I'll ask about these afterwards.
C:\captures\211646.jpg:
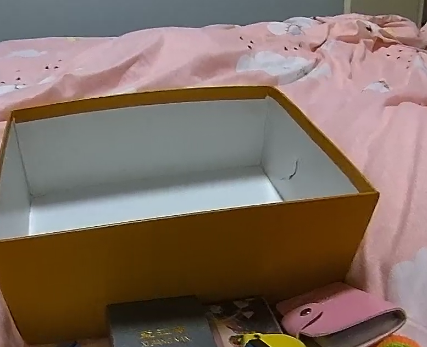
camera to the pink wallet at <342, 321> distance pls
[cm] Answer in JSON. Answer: {"value_cm": 28.9}
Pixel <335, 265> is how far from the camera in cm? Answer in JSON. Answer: {"value_cm": 35.2}
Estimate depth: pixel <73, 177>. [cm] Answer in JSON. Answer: {"value_cm": 44.3}
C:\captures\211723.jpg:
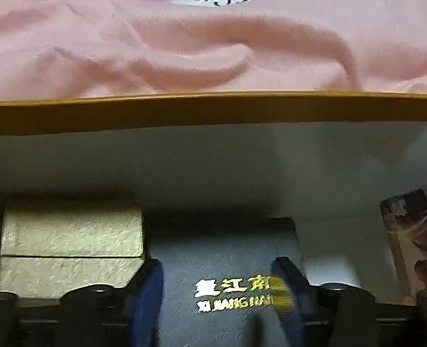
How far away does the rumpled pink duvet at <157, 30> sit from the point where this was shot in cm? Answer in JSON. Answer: {"value_cm": 26.7}
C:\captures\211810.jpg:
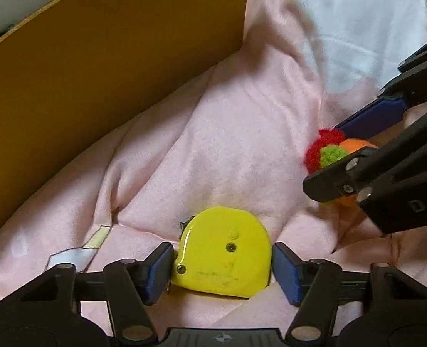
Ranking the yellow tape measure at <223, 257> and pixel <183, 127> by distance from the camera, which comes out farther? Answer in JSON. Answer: {"value": "pixel <183, 127>"}
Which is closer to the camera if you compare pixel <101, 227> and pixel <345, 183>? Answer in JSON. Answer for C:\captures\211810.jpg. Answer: {"value": "pixel <345, 183>"}
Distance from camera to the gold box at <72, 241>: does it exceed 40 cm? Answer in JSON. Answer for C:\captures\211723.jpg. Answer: {"value": false}
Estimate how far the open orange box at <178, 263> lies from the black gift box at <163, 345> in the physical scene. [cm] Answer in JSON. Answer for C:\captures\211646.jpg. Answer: {"value_cm": 6.4}
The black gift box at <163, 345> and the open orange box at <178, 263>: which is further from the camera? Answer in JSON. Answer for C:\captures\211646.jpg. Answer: {"value": "open orange box"}
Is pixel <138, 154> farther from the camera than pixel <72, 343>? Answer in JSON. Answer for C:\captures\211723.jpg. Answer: {"value": true}
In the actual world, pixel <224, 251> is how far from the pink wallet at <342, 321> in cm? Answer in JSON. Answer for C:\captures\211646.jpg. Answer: {"value_cm": 10.8}
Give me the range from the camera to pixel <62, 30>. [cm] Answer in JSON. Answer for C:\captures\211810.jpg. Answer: {"value_cm": 10.5}
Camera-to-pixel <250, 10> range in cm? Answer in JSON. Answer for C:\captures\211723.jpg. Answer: {"value_cm": 27.4}
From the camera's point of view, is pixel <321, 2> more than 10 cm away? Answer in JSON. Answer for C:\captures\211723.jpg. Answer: {"value": true}
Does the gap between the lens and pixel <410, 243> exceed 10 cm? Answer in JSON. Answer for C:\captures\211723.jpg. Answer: {"value": true}
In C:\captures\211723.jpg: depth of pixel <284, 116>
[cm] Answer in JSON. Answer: {"value_cm": 14.4}
